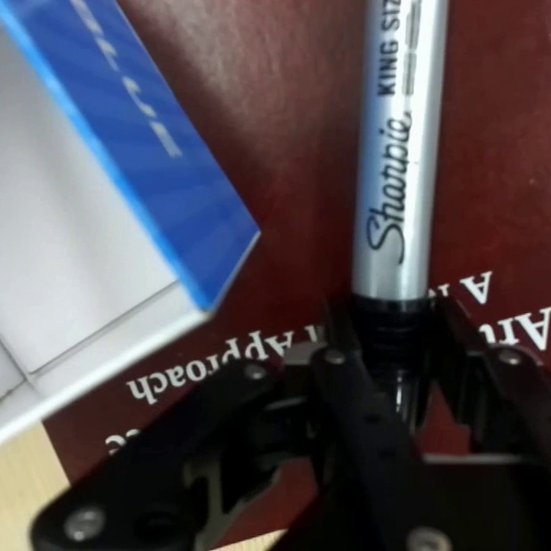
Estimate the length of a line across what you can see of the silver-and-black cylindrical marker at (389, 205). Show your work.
True span ≈ 2.0 cm
Edge pixels: (357, 203), (432, 208)
Span in the image = √((432 - 357)² + (208 - 203)²) = 75 px
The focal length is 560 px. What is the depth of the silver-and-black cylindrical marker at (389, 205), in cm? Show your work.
Distance from the camera = focal length × true span / span in the image = 560 × 2.0 / 75 = 14.9 cm
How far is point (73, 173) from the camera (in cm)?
17.4
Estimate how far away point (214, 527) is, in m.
0.104
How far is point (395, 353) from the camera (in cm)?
15.6
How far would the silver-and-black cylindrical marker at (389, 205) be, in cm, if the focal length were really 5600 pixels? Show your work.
Distance from the camera = focal length × true span / span in the image = 5600 × 2.0 / 75 = 149.3 cm
